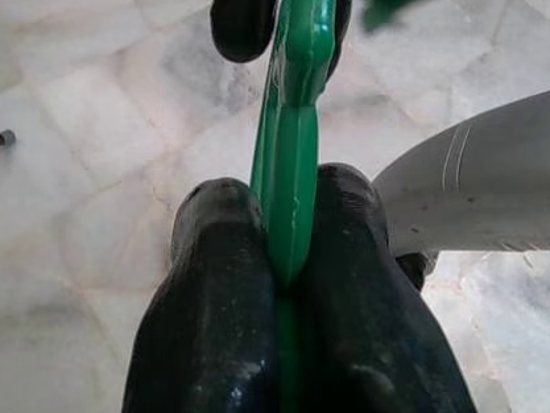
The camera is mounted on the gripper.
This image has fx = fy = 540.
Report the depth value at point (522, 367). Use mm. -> 867 millimetres.
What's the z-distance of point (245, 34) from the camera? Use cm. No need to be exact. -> Maybe 13 centimetres.
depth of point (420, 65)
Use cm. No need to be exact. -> Maybe 104 centimetres.
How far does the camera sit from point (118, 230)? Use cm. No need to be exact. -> It's 89 centimetres away.
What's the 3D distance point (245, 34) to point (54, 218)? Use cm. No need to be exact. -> Around 85 centimetres, point to point.
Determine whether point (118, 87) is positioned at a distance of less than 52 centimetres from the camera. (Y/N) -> N
